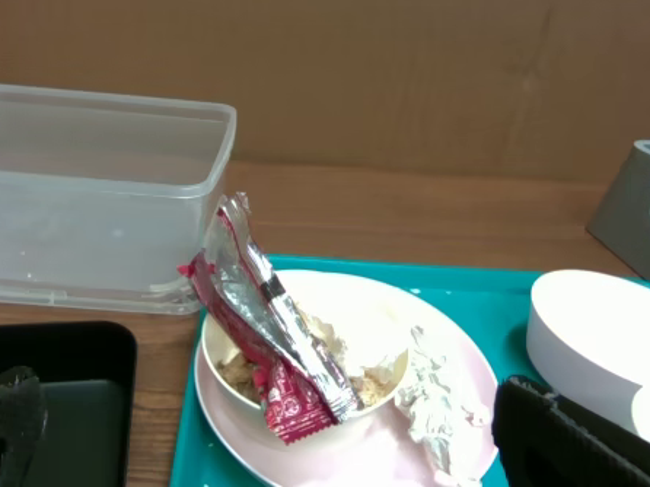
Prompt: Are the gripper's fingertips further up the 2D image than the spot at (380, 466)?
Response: yes

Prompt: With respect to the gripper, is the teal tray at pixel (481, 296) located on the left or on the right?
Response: right

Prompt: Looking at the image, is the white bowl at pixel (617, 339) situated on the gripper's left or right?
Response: right

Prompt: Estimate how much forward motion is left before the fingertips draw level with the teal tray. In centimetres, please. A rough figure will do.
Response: 26

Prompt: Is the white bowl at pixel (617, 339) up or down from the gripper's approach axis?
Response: down

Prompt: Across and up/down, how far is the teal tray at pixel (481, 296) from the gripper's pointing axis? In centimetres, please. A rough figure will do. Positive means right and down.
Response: [18, 16]

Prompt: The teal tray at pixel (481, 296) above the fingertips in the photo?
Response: yes

